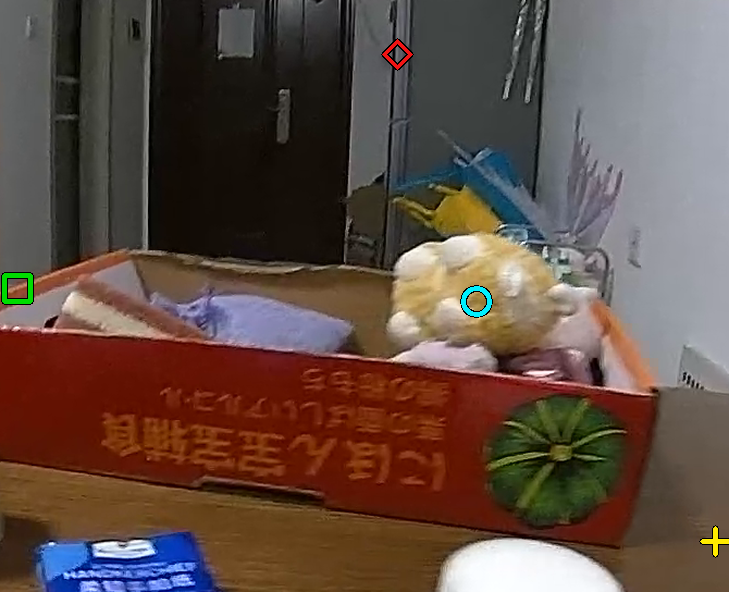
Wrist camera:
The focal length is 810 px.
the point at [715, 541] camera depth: 13.5 inches
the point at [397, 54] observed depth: 116.2 inches
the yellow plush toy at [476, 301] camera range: 13.9 inches
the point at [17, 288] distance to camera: 16.5 inches
